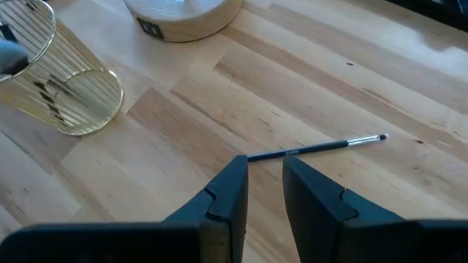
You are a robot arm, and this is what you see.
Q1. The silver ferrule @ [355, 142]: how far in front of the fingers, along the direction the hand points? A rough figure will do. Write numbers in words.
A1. Thirteen centimetres.

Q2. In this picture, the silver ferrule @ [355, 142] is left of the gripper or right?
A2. Right.

